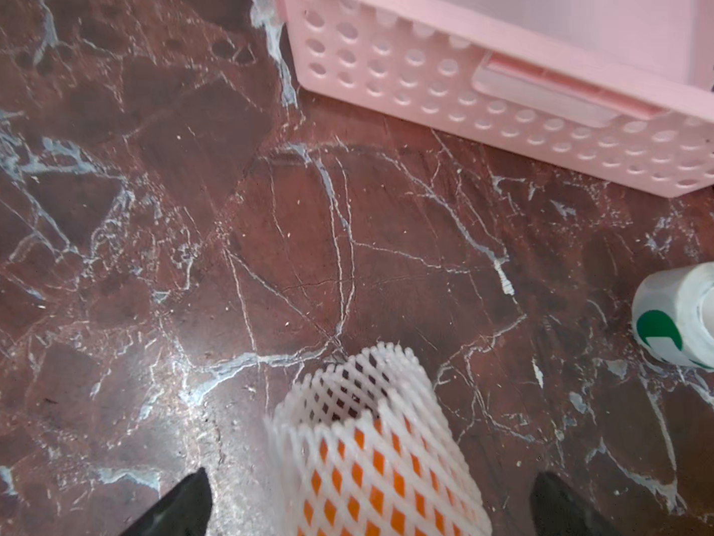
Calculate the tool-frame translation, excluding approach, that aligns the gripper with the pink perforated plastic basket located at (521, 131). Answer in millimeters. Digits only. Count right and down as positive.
[+77, -81]
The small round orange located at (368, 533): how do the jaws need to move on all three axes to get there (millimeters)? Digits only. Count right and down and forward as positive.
[-1, +20, +1]
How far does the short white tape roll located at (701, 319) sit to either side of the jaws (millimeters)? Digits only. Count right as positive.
+173
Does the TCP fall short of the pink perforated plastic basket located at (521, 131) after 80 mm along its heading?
Yes.
